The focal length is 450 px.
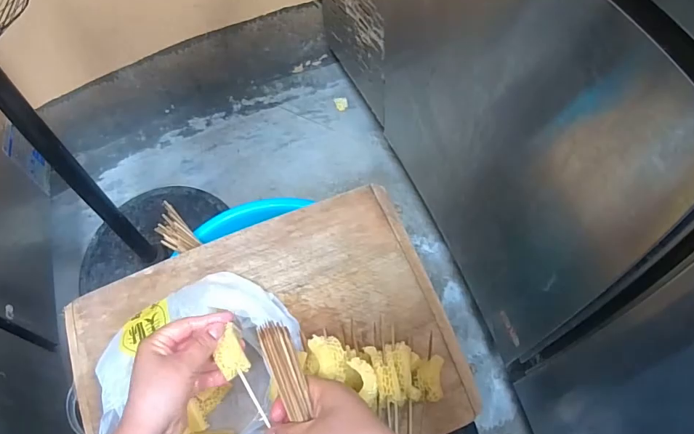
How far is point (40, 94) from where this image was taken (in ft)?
2.986

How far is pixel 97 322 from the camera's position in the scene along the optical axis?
53.0cm

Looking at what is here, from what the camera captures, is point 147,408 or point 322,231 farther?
point 322,231

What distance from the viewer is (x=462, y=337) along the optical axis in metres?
0.893

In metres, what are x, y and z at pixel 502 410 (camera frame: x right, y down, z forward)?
(0.327, 0.381, 0.812)

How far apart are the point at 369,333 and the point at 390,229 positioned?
14.1 centimetres

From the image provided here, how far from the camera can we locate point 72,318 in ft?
1.761

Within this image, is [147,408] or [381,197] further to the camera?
[381,197]

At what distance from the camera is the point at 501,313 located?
0.691 metres

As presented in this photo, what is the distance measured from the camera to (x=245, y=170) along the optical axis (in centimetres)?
112.4

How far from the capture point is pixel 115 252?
93.8 centimetres

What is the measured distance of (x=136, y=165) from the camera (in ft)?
3.731

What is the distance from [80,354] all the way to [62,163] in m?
0.299

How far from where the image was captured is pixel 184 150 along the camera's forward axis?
3.802 ft

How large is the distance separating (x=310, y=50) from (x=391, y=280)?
87.0 centimetres

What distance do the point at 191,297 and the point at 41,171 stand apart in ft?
2.238

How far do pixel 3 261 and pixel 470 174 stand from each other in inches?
31.88

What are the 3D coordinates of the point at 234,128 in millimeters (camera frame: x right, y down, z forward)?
(-300, -247, 1182)

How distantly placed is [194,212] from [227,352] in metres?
0.678

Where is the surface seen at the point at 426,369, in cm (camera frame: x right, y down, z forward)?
(8.9, 16.3, 46.4)
